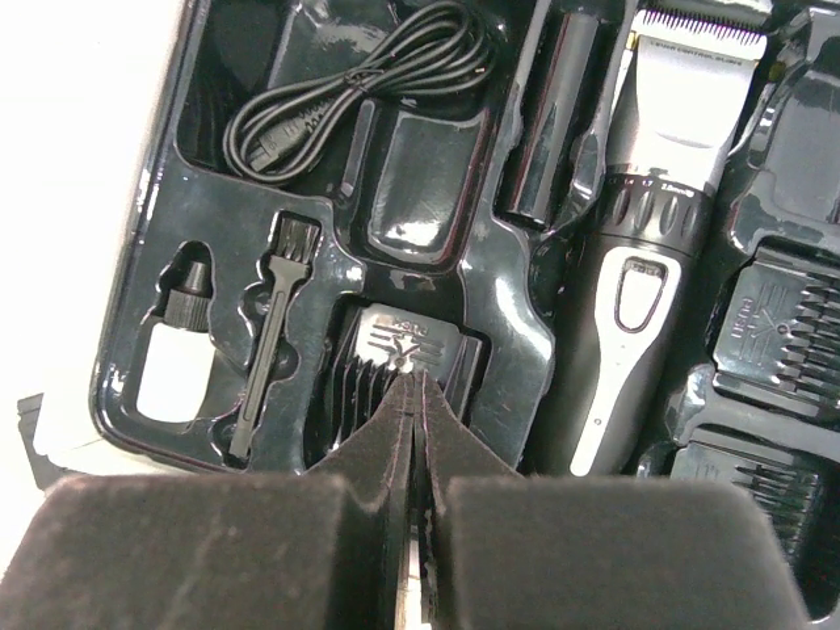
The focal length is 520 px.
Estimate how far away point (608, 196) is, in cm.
16.3
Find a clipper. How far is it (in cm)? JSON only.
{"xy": [643, 251], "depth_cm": 15.9}
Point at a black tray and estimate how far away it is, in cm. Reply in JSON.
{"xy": [137, 226], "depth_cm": 16.5}
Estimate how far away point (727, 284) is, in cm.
16.2
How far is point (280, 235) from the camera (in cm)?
16.6
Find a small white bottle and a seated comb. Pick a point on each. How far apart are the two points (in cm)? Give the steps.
Small white bottle: at (172, 369), depth: about 16.9 cm
Seated comb: at (400, 361), depth: about 16.8 cm
Offset across the image: about 7.5 cm
Depth offset = 16.9 - 16.8 = 0.1 cm
Total distance = sqrt(offset across the image^2 + depth offset^2) = sqrt(7.5^2 + 0.1^2) = 7.5 cm
